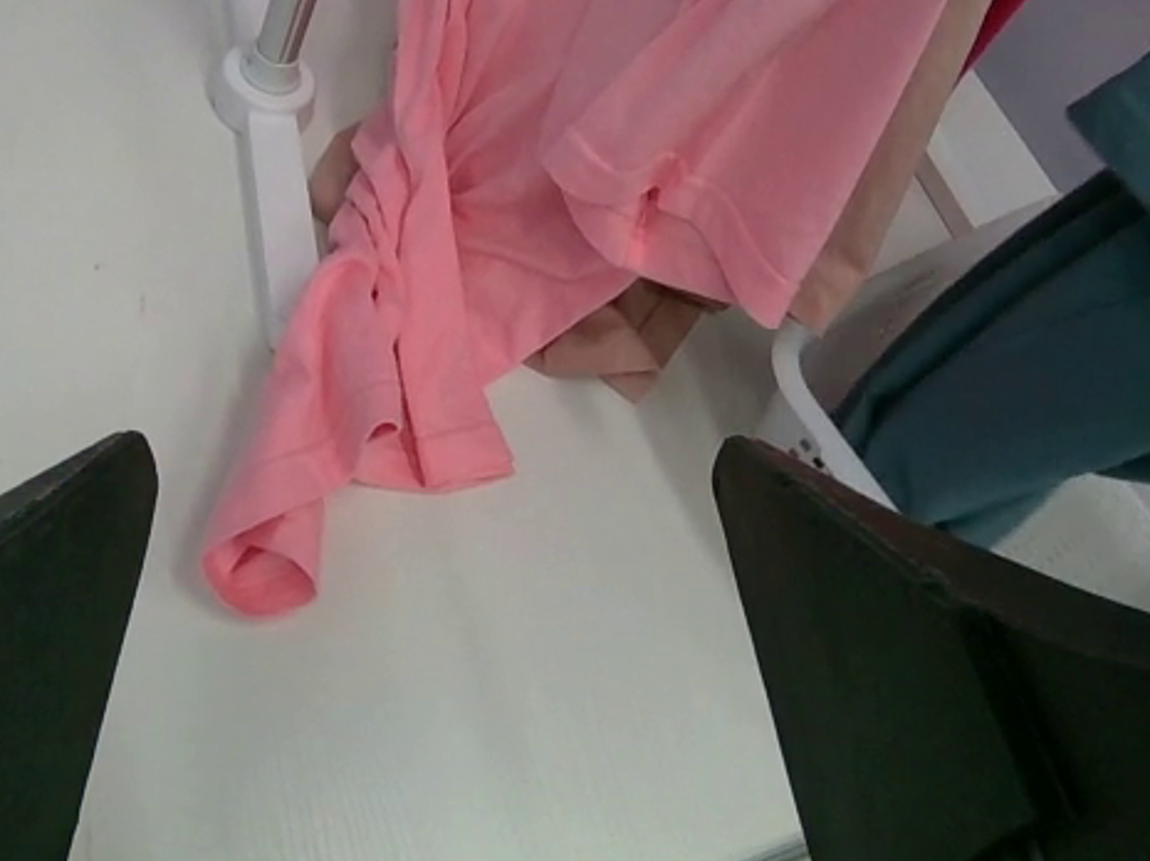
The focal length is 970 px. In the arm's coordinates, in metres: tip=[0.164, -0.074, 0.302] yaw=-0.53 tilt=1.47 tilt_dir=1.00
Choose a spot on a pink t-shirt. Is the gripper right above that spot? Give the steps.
Pink t-shirt: at (644, 87)
Going straight down, the gripper lands at: (216, 780)
Error right in the picture ≈ 0.124 m
Error up in the picture ≈ 0.250 m
Picture right, in the arm's axes = (cos(yaw), sin(yaw)) = (cos(-0.53), sin(-0.53)) = (0.863, -0.506)
Picture up, in the arm's axes = (-sin(yaw), cos(yaw)) = (0.506, 0.863)
Move = error right · picture right + error up · picture up = 0.124 · (0.863, -0.506) + 0.250 · (0.506, 0.863) = (0.234, 0.153) m
New position = tip + move = (0.164, -0.074) + (0.234, 0.153) = (0.398, 0.079) m
Distance to move = √(0.234² + 0.153²) = 0.280 m
Lined up (within 0.02 m)? 0.280 ≥ 0.02, so no
